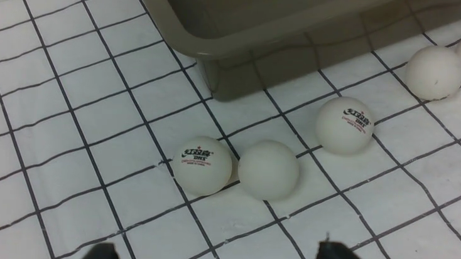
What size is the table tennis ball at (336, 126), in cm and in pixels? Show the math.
Physical size ≈ 3.8 cm
Edges: (315, 126), (374, 126)
Apparent size = 374 - 315 = 59 px
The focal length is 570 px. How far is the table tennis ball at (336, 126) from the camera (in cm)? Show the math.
Depth = focal length * physical size / apparent size = 570 * 3.8 / 59 = 36.7 cm
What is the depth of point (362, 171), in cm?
38.9
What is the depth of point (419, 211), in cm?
36.8
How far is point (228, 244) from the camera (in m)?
0.362
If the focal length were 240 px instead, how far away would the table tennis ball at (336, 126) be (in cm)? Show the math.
Depth = focal length * physical size / apparent size = 240 * 3.8 / 59 = 15.5 cm
